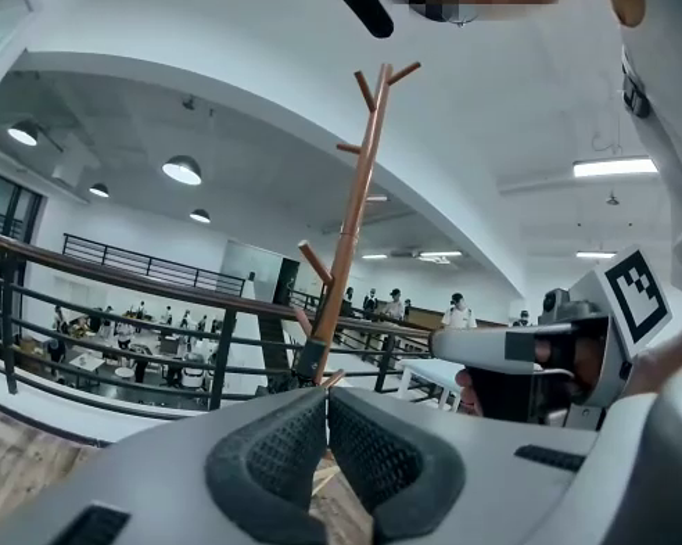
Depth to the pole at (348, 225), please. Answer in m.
That's 0.38 m.

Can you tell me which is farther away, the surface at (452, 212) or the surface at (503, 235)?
The surface at (503, 235) is the farther one.

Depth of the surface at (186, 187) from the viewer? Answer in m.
Close to 4.11 m.

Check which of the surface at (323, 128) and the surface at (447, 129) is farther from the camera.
Looks like the surface at (447, 129).

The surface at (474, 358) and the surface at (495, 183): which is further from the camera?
Farther: the surface at (495, 183)

